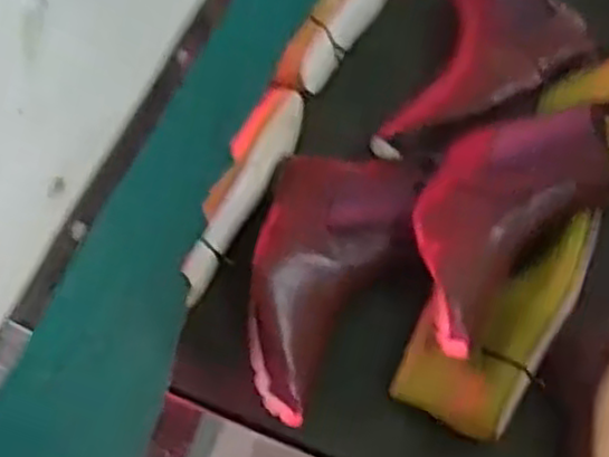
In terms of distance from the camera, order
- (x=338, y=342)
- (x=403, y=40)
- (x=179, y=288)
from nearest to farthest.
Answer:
(x=179, y=288) → (x=338, y=342) → (x=403, y=40)

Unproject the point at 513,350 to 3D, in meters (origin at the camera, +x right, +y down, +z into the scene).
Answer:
(0.178, 0.105, 0.665)

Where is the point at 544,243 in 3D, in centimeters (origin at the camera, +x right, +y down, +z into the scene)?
(21.0, 1.5, 69.1)

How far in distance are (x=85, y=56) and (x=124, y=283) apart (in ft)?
0.533

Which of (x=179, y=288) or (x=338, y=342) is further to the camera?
(x=338, y=342)

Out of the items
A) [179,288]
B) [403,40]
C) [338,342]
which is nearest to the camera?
[179,288]

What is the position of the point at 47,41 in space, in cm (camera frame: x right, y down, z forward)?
(-11.8, -8.4, 38.2)

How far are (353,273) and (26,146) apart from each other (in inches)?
15.36

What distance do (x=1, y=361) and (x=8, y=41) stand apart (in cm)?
17.1

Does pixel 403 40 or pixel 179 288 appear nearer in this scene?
pixel 179 288

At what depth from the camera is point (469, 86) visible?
781 millimetres

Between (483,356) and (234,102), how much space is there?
295 mm

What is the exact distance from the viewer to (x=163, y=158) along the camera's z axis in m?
0.519

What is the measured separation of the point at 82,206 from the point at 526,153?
0.405 meters

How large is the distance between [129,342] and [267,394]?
19.7 cm

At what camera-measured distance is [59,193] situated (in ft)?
1.402

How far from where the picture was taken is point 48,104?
0.395 meters

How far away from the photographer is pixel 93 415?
20.37 inches

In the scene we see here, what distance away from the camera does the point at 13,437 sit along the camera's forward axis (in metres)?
0.456

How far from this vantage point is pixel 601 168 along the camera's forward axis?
0.692m

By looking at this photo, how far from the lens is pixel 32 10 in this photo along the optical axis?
1.210ft

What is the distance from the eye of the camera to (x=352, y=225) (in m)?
0.724
